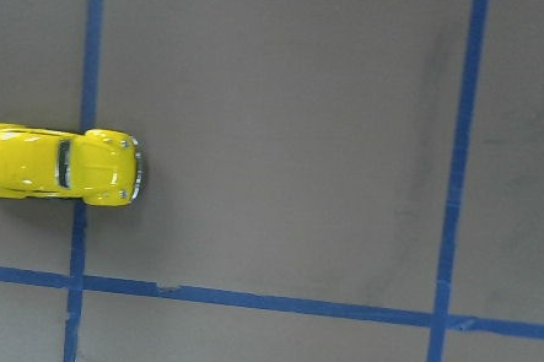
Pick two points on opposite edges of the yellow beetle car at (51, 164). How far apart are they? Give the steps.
True span: about 4.0 cm
Edge pixels: (50, 196), (54, 130)
Apparent span = sqrt((54 - 50)^2 + (196 - 130)^2) = 66 px
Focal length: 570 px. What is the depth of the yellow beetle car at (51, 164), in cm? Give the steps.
Depth = focal length * true span / apparent span = 570 * 4.0 / 66 = 34.5 cm
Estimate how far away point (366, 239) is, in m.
0.380
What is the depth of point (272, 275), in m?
0.385
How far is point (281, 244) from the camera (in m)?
0.382
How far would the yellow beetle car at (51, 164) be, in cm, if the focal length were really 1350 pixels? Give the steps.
Depth = focal length * true span / apparent span = 1350 * 4.0 / 66 = 81.8 cm
